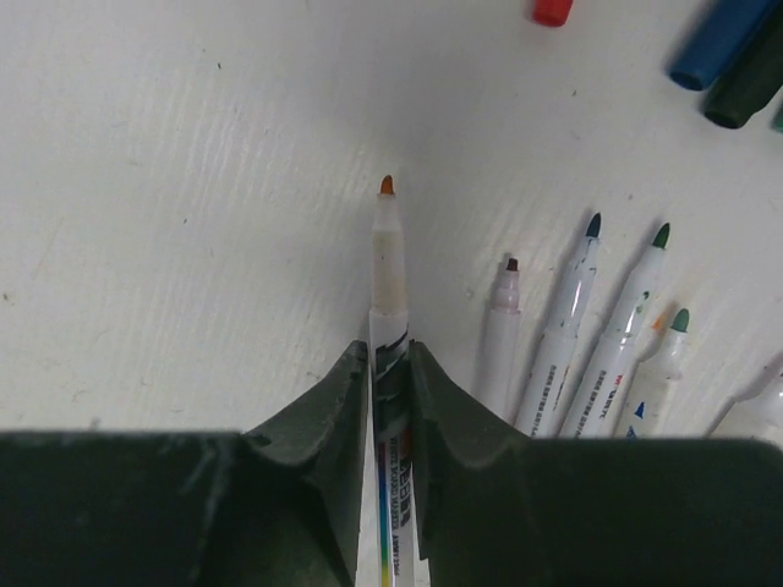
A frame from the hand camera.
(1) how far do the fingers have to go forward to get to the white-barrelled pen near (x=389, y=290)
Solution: 9mm
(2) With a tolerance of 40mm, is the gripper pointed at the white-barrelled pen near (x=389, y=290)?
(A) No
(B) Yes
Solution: (B) Yes
